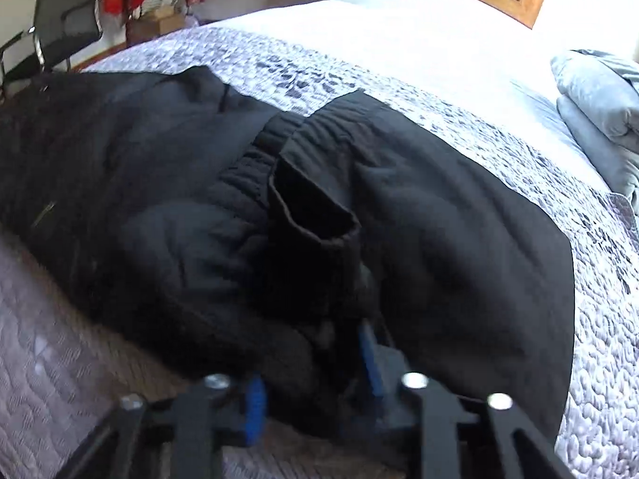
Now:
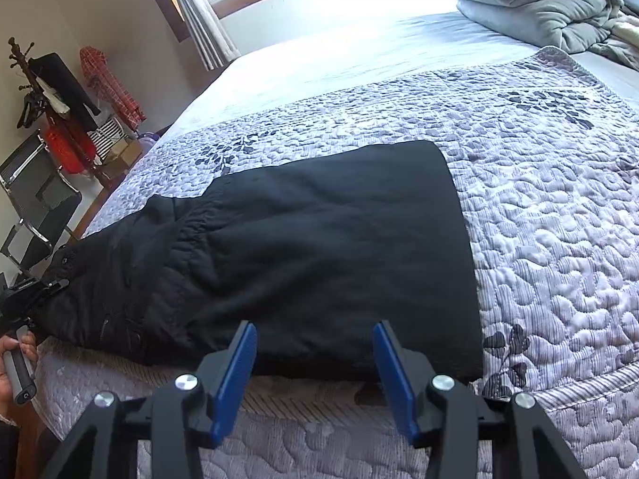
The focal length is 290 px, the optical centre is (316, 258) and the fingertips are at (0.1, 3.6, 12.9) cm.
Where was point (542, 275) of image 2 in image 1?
[574, 413]
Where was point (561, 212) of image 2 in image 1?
[598, 361]
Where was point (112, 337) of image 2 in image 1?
[46, 241]
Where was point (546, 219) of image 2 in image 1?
[589, 362]
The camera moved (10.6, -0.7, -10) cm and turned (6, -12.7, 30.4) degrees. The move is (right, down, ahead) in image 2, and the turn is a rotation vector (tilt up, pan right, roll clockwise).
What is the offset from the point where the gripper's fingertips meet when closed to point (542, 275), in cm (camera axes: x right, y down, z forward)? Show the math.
In image 1: (574, 413)
Lens distortion: too large to triangulate
Depth ≈ 18.0 cm
Right of the camera ≈ 18.1 cm
Down from the camera ≈ 1.4 cm
From the fingertips = (right, down, depth) - fingertips = (18.1, 1.4, 18.0) - (0.1, 3.6, 12.9) = (18.0, -2.2, 5.1) cm
Between the fingers? no
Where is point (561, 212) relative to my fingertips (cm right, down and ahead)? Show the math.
In image 1: (598, 361)
Lens distortion: too large to triangulate
Depth ≈ 20.1 cm
Right of the camera ≈ 23.4 cm
Down from the camera ≈ -4.4 cm
From the fingertips = (right, down, depth) - fingertips = (23.4, -4.4, 20.1) - (0.1, 3.6, 12.9) = (23.3, -8.0, 7.2) cm
Between the fingers? no
